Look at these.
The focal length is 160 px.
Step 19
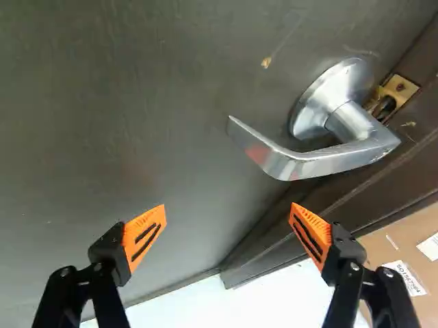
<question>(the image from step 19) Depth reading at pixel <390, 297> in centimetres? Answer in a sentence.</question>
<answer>The distance from the camera to pixel <390, 297> is 8 cm.</answer>
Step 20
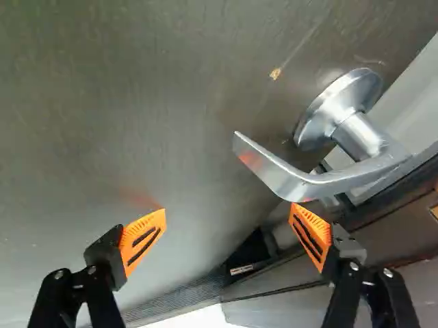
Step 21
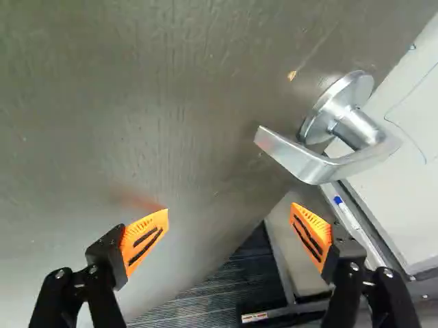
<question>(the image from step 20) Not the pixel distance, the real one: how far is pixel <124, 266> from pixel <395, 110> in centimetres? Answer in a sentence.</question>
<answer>The direct distance between pixel <124, 266> and pixel <395, 110> works out to 61 cm.</answer>
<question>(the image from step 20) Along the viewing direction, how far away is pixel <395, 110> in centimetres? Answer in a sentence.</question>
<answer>Pixel <395, 110> is at a depth of 40 cm.</answer>
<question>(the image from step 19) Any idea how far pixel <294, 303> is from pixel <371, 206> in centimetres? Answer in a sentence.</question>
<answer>Pixel <294, 303> and pixel <371, 206> sit about 98 cm from each other.</answer>
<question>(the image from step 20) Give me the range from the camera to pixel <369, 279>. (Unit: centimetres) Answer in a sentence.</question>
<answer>The z-distance from the camera to pixel <369, 279> is 10 cm.</answer>
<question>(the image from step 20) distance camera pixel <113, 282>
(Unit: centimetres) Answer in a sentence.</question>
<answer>The distance from the camera to pixel <113, 282> is 9 cm.</answer>
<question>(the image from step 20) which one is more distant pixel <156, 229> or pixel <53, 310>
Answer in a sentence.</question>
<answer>Ranking pixel <156, 229> and pixel <53, 310> by depth, the farther comes out as pixel <156, 229>.</answer>
